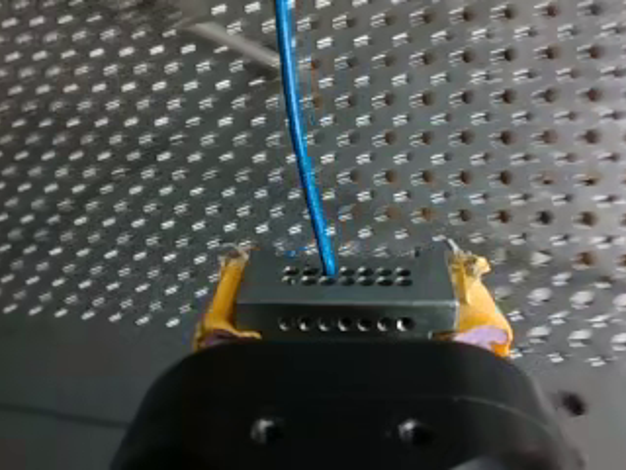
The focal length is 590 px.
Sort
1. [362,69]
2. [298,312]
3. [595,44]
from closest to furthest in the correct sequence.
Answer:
[298,312] → [595,44] → [362,69]

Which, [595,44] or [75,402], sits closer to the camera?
[595,44]

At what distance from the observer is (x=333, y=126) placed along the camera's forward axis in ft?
1.092

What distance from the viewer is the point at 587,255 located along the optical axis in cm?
29.8

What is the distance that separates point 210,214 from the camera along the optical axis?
366 millimetres

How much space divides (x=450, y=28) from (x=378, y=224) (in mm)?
110

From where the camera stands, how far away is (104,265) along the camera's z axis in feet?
1.292

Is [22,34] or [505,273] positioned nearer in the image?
[505,273]

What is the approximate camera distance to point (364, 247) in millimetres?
337

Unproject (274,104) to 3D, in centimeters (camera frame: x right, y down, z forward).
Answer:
(-2.2, -7.5, 34.6)

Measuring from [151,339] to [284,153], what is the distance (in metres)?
0.153

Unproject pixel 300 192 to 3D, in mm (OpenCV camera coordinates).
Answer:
(-7, -25, 346)

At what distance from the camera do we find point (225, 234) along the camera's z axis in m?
0.365

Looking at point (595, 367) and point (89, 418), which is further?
point (89, 418)

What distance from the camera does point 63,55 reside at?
385 mm

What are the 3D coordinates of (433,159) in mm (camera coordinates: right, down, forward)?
(66, -41, 318)

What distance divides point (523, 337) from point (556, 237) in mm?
57

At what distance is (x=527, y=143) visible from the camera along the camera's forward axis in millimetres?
301

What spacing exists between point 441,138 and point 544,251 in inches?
3.21

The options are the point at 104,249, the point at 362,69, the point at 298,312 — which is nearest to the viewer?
the point at 298,312

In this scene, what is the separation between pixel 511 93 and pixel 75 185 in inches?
10.80

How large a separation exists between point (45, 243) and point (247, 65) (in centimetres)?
18.4

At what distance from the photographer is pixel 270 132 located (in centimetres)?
34.6
